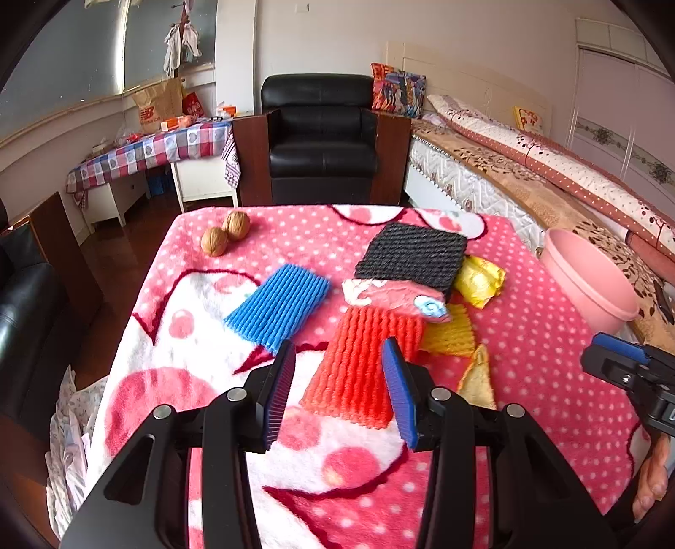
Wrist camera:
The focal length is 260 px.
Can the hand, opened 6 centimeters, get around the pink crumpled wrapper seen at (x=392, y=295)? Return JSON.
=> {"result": true}
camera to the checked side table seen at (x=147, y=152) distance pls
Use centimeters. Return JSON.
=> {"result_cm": 102.3}
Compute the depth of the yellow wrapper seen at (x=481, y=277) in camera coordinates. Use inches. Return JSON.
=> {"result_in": 9.1}
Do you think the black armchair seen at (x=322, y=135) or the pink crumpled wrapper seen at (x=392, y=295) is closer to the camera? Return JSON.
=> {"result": "pink crumpled wrapper"}
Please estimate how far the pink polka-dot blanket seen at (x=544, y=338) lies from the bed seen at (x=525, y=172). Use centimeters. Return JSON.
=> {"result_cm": 80.6}
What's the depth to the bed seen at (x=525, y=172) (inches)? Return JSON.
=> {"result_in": 27.5}
